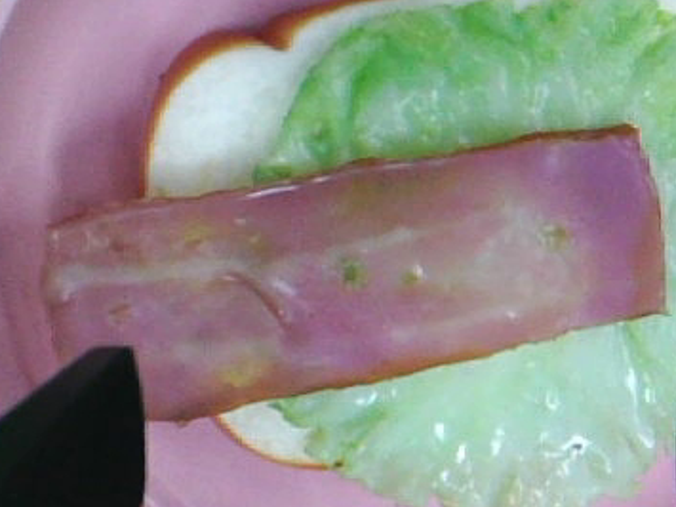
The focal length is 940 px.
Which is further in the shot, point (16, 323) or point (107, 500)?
point (16, 323)

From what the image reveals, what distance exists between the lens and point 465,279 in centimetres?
18.6

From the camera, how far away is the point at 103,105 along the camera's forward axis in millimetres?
197

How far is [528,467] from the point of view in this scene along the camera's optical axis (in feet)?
0.686

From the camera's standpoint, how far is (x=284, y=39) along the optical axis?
0.188 meters

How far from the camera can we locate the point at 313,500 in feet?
0.732

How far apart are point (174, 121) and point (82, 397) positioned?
0.094 meters

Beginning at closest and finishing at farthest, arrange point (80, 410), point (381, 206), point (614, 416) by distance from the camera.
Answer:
point (80, 410)
point (381, 206)
point (614, 416)

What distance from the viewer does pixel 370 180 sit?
0.183 metres

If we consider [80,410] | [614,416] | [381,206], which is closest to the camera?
[80,410]

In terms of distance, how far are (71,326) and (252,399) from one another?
0.129 ft

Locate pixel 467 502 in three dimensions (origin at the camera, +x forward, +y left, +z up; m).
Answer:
(0.210, -0.028, -0.054)

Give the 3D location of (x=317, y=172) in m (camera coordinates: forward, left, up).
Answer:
(0.186, 0.004, 0.016)

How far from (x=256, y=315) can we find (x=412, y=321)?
3.1 cm

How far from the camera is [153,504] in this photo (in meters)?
0.209

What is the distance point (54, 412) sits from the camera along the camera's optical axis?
102mm

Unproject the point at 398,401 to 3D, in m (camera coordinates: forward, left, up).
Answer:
(0.200, -0.013, -0.031)

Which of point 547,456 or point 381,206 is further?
point 547,456

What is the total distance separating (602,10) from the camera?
0.620 feet

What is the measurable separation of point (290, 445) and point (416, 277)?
48mm

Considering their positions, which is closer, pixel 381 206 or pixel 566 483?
pixel 381 206

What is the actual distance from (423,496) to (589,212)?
7.1 centimetres
